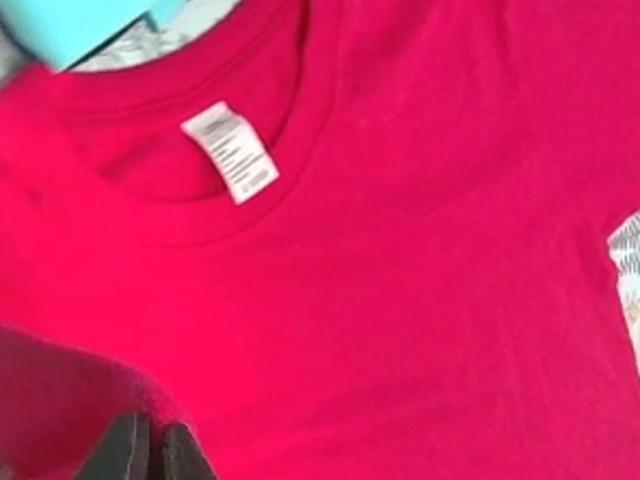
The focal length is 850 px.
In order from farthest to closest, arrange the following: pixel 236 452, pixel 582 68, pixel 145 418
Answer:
pixel 582 68
pixel 236 452
pixel 145 418

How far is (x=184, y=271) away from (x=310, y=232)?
72 mm

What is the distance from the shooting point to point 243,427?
0.394 m

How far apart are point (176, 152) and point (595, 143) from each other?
292mm

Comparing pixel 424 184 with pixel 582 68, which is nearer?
pixel 424 184

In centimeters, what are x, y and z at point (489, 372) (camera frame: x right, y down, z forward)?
(9.6, 7.7, 50.7)

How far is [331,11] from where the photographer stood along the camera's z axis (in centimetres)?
41.1

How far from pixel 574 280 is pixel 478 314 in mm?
86

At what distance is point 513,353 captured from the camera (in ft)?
1.707

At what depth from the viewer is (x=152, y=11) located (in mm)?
322

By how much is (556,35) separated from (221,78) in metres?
0.227

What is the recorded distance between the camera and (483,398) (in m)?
0.506

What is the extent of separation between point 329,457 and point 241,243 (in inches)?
4.88

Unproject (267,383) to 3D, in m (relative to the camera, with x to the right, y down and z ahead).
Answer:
(-0.025, 0.068, 0.403)

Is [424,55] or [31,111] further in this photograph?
[424,55]

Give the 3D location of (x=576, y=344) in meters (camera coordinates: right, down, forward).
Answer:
(0.156, 0.067, 0.560)

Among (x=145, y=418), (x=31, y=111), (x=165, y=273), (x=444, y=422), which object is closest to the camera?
(x=145, y=418)

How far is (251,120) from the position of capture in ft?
1.280

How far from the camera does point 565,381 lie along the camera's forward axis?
55.5 centimetres

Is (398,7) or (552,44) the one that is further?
(552,44)

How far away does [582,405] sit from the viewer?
57.0 cm

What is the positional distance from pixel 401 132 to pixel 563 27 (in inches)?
5.34

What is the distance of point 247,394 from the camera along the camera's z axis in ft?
1.295
